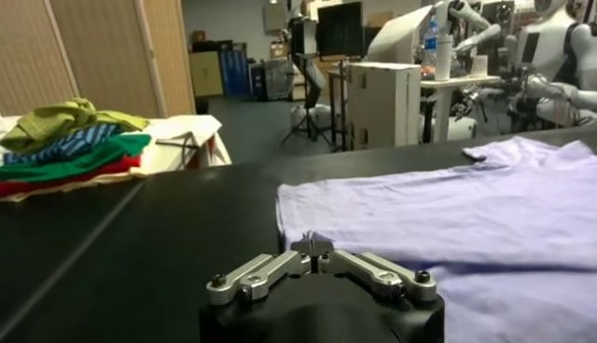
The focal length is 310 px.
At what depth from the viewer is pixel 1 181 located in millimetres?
530

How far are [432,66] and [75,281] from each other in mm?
1635

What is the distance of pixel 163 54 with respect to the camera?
202.4cm

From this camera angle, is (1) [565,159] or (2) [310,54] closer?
(1) [565,159]

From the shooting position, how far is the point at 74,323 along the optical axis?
0.269m

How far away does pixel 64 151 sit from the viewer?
1.815ft

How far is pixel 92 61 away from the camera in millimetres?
1864

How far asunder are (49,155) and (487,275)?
710mm

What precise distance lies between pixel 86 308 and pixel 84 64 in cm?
210.4

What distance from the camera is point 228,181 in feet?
1.708

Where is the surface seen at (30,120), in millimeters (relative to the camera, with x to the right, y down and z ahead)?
(-524, -101, 590)

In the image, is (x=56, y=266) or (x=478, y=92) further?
(x=478, y=92)

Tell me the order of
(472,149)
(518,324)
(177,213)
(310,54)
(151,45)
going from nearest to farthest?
1. (518,324)
2. (177,213)
3. (472,149)
4. (151,45)
5. (310,54)

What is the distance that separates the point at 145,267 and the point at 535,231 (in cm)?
42.1

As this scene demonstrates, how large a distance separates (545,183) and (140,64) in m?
2.098

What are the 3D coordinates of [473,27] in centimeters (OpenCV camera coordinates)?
(151.8, -126.7, 265.3)

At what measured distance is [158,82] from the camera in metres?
1.957

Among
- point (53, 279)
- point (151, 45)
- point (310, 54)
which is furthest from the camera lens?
point (310, 54)

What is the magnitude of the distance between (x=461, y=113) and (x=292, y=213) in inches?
88.80

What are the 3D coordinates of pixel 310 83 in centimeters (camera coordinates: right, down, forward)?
(13.2, -112.2, 386.1)

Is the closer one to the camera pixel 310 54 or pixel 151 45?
pixel 151 45

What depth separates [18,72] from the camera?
1.642 metres

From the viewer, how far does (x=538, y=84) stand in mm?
1602
